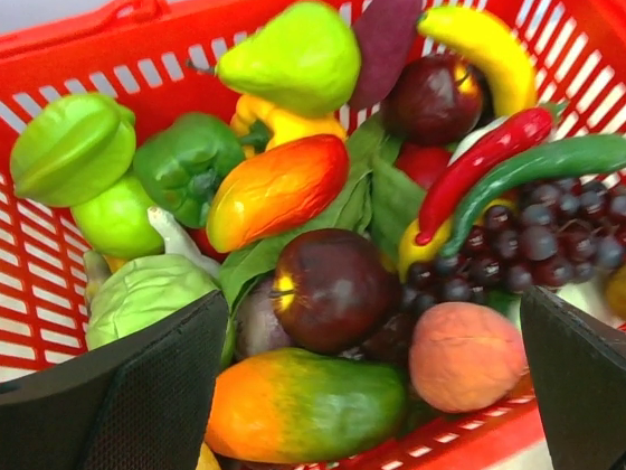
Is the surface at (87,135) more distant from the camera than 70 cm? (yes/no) No.
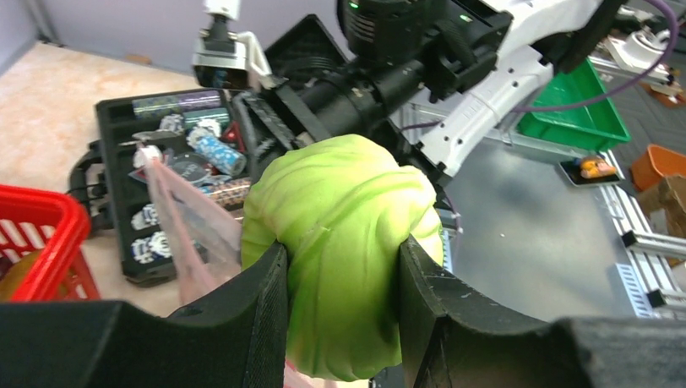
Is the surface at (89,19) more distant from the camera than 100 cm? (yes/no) No.
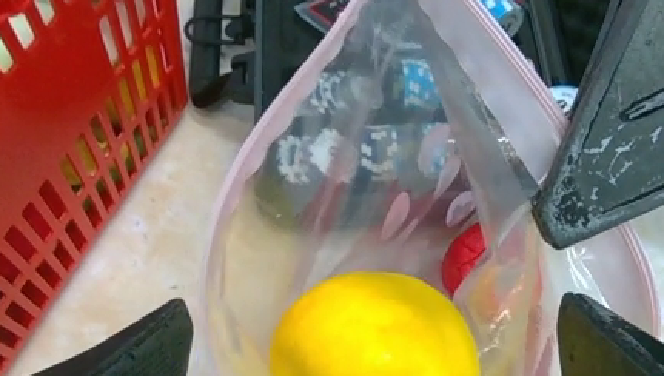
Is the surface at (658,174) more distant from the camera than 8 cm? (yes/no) Yes.
